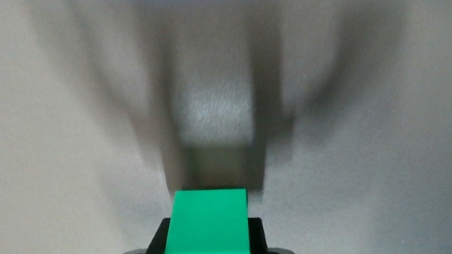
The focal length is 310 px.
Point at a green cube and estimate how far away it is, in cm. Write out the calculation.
Pixel: (208, 240)
Opposite edges: (166, 245), (248, 242)
Size in the image = √((248 - 166)² + (245 - 242)²) = 82 px
Real size ≈ 3.3 cm
Distance from the camera = focal length × real size / size in the image = 310 × 3.3 / 82 = 12.5 cm
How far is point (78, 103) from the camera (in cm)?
13.5
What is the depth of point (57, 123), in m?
0.141
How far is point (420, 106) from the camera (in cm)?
13.4
